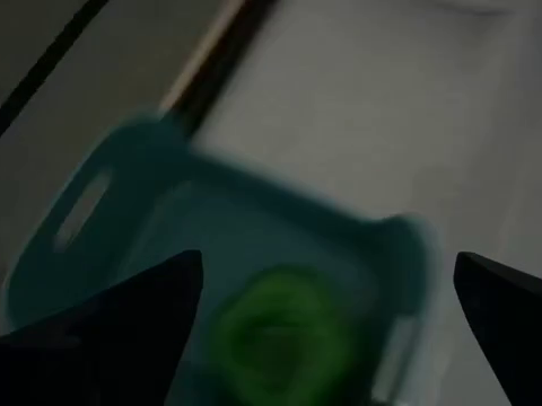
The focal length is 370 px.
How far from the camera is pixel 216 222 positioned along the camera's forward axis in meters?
0.293

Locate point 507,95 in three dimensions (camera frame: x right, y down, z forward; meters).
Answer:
(0.210, -0.096, 0.307)

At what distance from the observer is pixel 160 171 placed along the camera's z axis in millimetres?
275

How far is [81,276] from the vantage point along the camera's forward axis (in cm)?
25.2

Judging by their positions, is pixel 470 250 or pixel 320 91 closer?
pixel 470 250

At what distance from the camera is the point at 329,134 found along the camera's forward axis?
311 mm

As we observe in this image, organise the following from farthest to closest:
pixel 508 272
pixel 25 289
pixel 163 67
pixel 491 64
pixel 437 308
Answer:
1. pixel 163 67
2. pixel 491 64
3. pixel 437 308
4. pixel 25 289
5. pixel 508 272

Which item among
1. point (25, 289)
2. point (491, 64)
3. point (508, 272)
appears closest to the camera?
point (508, 272)

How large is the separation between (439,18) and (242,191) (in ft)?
0.841

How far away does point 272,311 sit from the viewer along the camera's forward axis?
7.65 inches

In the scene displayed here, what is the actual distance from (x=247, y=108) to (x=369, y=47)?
12.8 centimetres

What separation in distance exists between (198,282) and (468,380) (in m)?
0.234

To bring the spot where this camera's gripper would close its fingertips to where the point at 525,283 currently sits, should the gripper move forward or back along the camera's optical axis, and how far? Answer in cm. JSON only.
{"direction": "back", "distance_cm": 3.1}

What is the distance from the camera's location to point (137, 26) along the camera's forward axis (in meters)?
1.440

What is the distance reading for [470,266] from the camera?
9.6 centimetres

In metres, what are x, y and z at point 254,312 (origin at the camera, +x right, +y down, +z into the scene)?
(-0.008, 0.058, 0.194)

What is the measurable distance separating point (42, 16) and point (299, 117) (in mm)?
1646

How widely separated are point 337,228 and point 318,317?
7.4 centimetres

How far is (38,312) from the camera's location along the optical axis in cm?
21.6

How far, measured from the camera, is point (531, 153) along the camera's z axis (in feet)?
0.948

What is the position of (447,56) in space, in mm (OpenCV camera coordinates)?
(163, -135, 324)

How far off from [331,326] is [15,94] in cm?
158.5

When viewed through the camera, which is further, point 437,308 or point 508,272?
point 437,308

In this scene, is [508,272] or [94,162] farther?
[94,162]

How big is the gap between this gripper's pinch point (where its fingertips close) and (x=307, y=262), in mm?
167

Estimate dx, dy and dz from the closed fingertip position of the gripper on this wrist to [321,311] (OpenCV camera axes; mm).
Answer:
(8, 38, 86)

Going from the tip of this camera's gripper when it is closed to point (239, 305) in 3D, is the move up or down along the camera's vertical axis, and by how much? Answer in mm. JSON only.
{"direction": "down", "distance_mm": 35}
